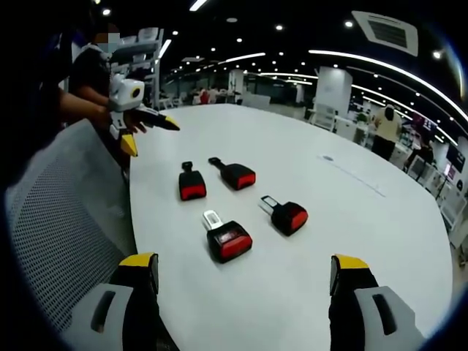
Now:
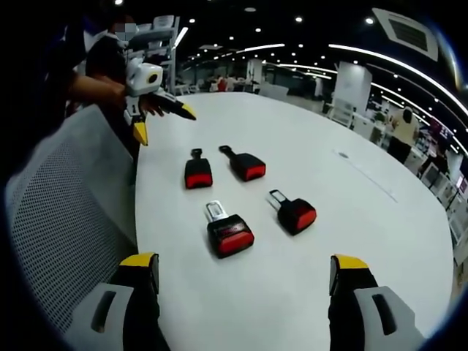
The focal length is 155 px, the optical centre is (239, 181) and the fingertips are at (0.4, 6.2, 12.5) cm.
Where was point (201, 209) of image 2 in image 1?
[198, 219]
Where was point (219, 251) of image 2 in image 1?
[220, 257]
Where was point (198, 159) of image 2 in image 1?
[190, 172]
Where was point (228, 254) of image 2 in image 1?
[229, 258]
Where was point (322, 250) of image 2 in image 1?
[317, 248]
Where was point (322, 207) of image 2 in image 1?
[312, 208]
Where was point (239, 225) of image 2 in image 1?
[237, 230]
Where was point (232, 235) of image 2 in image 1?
[232, 240]
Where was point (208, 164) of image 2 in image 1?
[201, 176]
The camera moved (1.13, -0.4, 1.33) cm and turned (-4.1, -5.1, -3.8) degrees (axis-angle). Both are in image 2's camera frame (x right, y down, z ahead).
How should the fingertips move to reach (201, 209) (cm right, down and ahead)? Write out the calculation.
Match in image 1: (198, 219)
Lens distortion: too large to triangulate
Estimated depth ≈ 24.6 cm
Right of the camera ≈ -6.2 cm
Down from the camera ≈ 4.6 cm
From the fingertips = (right, down, depth) - fingertips = (-6.2, 4.6, 24.6) - (0.4, 6.2, 12.5) = (-6.6, -1.6, 12.1) cm
Between the fingers? no
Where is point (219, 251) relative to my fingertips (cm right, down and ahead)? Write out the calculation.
Match in image 1: (220, 257)
Lens distortion: too large to triangulate
Estimated depth ≈ 17.6 cm
Right of the camera ≈ -2.4 cm
Down from the camera ≈ 8.7 cm
From the fingertips = (right, down, depth) - fingertips = (-2.4, 8.7, 17.6) - (0.4, 6.2, 12.5) = (-2.8, 2.5, 5.1) cm
Between the fingers? no
